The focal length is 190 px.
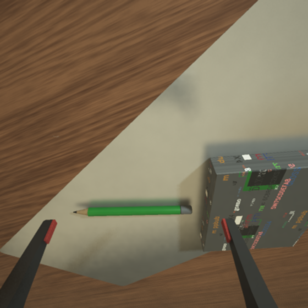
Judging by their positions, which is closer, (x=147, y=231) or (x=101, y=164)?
(x=101, y=164)

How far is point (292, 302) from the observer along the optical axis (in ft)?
1.760

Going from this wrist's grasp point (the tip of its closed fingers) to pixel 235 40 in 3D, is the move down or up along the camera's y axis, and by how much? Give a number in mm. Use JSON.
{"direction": "up", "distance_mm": 118}

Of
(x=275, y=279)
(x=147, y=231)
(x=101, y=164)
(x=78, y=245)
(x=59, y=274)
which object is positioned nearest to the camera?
(x=101, y=164)

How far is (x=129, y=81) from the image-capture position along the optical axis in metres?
0.143

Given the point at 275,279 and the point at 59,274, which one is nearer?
the point at 59,274

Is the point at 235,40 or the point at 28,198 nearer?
the point at 235,40

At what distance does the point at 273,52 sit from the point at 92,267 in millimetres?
406

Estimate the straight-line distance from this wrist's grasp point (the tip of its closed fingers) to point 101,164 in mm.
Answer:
85

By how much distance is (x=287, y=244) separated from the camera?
262mm

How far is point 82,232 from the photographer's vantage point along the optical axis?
0.276 meters

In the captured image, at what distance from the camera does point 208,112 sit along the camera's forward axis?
0.159 m

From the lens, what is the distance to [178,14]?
0.117 m

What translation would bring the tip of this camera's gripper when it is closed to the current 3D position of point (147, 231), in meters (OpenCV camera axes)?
(0.000, 0.067, 0.150)

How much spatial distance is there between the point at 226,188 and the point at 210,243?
111mm

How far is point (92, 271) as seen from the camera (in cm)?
36.6

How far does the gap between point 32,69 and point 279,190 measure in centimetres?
23.4

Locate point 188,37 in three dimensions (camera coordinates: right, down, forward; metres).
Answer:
(0.023, -0.075, 0.126)

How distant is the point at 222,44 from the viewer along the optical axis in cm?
12.8

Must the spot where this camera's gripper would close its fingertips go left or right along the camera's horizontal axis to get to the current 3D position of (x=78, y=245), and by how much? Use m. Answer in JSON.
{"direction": "left", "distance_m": 0.107}

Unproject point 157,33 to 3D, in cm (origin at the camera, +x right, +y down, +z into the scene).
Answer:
(0.2, -7.6, 12.4)

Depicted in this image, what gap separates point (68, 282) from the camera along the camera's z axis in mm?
406

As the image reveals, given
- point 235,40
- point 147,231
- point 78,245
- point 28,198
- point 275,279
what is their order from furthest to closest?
point 275,279, point 78,245, point 147,231, point 28,198, point 235,40

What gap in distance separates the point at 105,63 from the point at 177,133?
80mm

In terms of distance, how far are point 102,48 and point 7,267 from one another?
16.68 inches

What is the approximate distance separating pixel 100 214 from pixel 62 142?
100 mm

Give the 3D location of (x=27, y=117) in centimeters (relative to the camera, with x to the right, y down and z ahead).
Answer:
(-10.4, -3.0, 15.9)
